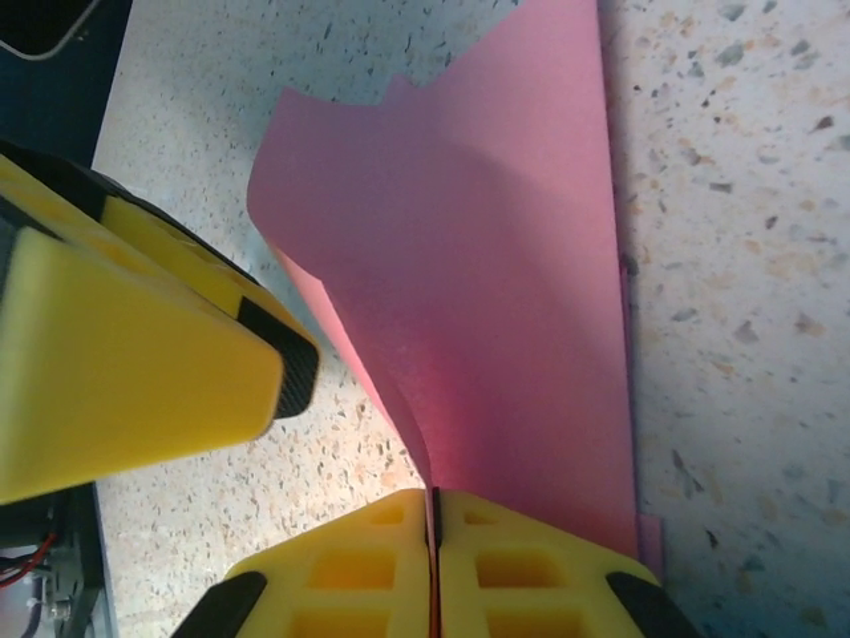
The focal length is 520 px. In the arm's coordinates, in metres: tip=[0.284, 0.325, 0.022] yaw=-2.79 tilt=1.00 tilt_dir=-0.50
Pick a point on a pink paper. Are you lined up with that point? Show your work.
Pink paper: at (438, 219)
Going straight down, the gripper lands at: (481, 510)
Offset right in the image ≈ -0.009 m
Offset up in the image ≈ 0.063 m
Image right, in the arm's axes = (cos(yaw), sin(yaw)) = (cos(-2.79), sin(-2.79)) = (-0.939, -0.344)
Image up, in the arm's axes = (-sin(yaw), cos(yaw)) = (0.344, -0.939)
Move = offset right × image right + offset up × image up = -0.009 × (-0.939, -0.344) + 0.063 × (0.344, -0.939) = (0.030, -0.056) m
Target = tip + move = (0.284, 0.325) + (0.030, -0.056) = (0.314, 0.269) m
Distance to move = √(0.030² + (-0.056)²) = 0.064 m
Lined up (within 0.02 m)? 0.064 ≥ 0.02, so no
